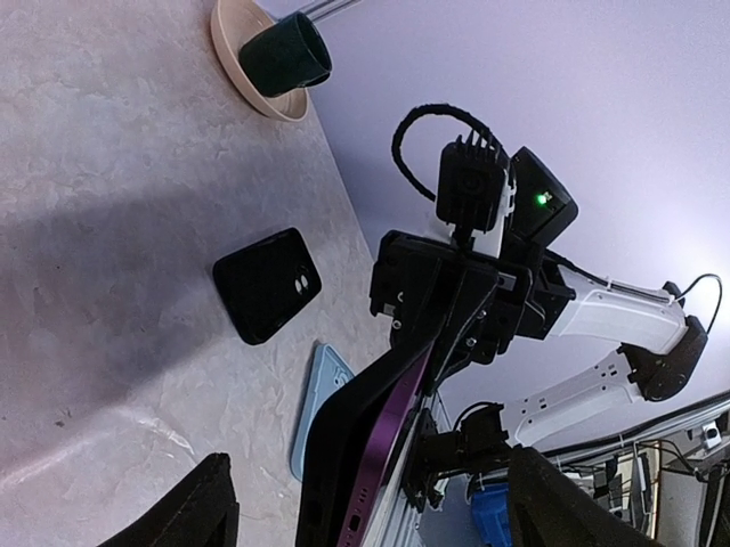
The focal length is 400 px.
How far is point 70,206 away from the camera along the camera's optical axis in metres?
0.188

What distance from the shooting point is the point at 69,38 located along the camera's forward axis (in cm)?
19.7

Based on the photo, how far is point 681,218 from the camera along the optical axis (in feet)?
1.869

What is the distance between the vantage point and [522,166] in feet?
0.933

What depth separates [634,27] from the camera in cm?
51.3

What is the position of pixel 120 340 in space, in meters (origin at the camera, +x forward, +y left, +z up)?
(0.201, 0.142, -0.038)

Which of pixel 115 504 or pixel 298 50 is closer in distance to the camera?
pixel 115 504

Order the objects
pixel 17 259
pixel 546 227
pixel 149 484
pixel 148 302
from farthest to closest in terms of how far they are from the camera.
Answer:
pixel 546 227
pixel 148 302
pixel 149 484
pixel 17 259

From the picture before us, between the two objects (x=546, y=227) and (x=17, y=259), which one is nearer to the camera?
(x=17, y=259)

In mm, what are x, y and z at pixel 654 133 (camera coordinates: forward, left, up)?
(552, -506, 247)

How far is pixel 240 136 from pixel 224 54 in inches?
3.73

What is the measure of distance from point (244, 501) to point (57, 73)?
32.0 cm

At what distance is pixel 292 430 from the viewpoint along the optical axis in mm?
327

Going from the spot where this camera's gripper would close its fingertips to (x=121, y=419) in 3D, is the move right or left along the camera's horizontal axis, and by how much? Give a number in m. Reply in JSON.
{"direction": "left", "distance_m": 0.136}

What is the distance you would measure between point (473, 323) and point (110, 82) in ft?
0.998

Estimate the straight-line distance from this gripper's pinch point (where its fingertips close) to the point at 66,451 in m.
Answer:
0.160

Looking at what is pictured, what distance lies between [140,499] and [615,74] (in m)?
0.822

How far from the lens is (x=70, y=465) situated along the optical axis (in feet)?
0.474

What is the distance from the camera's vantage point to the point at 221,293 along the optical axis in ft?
0.982

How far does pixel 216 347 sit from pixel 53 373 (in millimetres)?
132

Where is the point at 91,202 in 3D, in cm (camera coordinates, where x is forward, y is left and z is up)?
(20.5, 16.8, 4.4)

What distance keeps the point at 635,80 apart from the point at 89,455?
84.3cm

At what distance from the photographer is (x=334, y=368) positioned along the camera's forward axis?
0.424 m

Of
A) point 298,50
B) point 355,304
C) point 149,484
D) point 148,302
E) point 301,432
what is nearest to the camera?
point 149,484

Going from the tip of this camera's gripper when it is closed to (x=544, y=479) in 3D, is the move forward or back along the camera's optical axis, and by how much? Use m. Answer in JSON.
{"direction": "back", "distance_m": 0.021}

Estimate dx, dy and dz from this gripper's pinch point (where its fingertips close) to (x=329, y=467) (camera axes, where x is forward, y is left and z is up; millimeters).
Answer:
(12, 12, -5)

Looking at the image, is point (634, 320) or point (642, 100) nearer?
point (634, 320)
